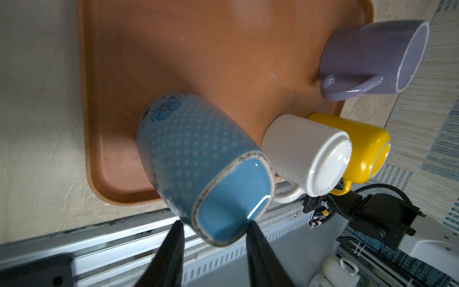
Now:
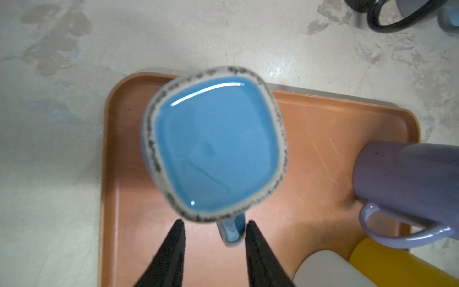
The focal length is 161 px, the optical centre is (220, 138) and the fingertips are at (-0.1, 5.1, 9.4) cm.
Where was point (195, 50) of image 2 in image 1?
out of view
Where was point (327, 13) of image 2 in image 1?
out of view
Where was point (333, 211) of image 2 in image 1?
[302, 83]
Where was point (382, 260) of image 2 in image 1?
[325, 121]
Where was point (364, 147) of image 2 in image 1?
[335, 31]
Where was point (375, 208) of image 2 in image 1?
[332, 80]
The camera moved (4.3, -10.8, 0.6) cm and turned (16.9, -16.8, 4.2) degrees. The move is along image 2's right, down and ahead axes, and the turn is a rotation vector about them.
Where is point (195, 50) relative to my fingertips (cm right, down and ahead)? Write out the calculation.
Same point in image 1: out of view, so can't triangulate
Depth by eye ≈ 15.9 cm
Right of the camera ≈ -2.5 cm
Down from the camera ≈ -8.1 cm
From the fingertips = (right, down, depth) − fingertips = (-2.5, -8.1, 15.9) − (-0.1, 5.1, 9.4) = (-2.4, -13.2, 6.5) cm
Is that point where the fingertips would close? no
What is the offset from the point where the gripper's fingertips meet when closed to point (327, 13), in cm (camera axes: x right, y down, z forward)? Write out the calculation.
Same point in image 1: out of view, so can't triangulate
Depth by eye ≈ 19.4 cm
Right of the camera ≈ 13.0 cm
Down from the camera ≈ -14.2 cm
From the fingertips = (right, down, depth) − fingertips = (13.0, -14.2, 19.4) − (-0.1, 5.1, 9.4) = (13.1, -19.3, 10.0) cm
Is that point where the fingertips would close? no
